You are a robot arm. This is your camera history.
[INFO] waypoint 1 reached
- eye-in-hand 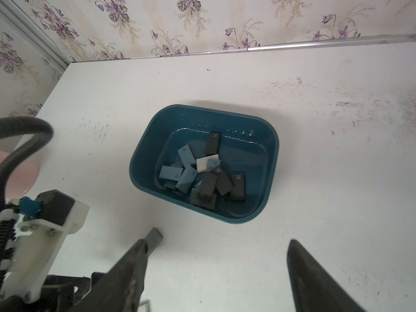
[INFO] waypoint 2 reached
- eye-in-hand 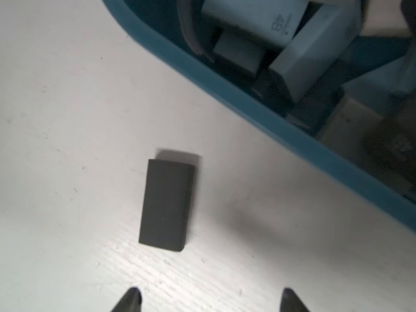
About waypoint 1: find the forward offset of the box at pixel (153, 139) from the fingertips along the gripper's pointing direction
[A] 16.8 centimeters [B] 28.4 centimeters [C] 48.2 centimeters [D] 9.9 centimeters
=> [B] 28.4 centimeters
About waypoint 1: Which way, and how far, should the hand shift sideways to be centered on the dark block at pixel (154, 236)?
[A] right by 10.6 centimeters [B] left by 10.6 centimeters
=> [B] left by 10.6 centimeters
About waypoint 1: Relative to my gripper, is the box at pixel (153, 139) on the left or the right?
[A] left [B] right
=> [A] left
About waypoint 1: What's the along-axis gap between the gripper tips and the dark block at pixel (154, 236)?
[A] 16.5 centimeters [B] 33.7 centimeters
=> [A] 16.5 centimeters
